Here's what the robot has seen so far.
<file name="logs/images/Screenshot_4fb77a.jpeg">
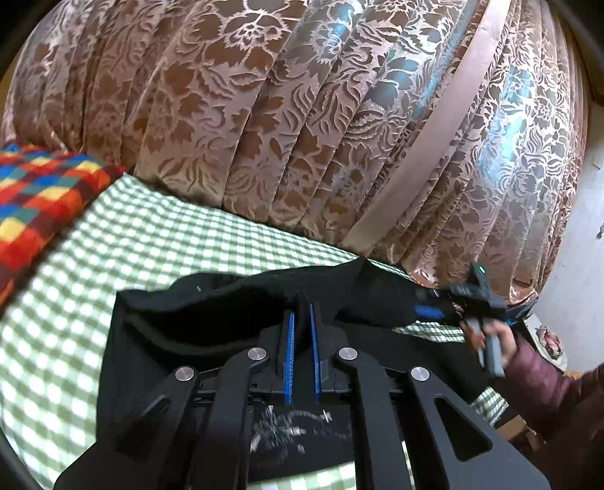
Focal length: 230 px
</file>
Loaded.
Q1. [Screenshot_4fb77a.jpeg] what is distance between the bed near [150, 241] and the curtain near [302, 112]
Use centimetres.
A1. 34.0

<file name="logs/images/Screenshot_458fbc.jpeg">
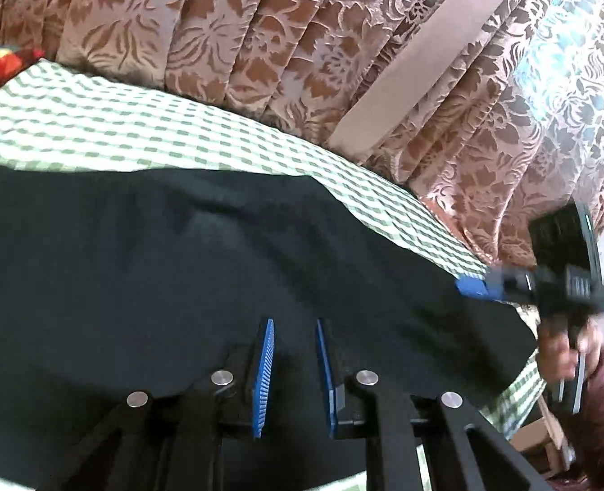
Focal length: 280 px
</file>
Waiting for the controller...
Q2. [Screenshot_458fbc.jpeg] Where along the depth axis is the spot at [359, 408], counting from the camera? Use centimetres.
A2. 6.8

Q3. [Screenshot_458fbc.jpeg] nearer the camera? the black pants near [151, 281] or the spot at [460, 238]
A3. black pants near [151, 281]

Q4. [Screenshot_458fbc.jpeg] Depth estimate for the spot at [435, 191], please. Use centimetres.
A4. 61.6

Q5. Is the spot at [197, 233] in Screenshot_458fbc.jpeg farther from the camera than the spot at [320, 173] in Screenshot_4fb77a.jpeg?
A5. No.

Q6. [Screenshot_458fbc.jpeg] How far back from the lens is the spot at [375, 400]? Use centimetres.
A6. 6.6

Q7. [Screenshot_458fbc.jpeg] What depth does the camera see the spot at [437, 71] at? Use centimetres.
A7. 36.4

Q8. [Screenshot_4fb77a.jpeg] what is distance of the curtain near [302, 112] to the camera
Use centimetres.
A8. 36.8

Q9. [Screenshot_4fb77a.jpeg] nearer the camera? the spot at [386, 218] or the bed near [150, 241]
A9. bed near [150, 241]

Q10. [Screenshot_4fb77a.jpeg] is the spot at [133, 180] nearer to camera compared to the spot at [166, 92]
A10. No.

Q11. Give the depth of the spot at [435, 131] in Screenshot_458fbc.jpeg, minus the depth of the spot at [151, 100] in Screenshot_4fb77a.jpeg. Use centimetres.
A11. 21.1

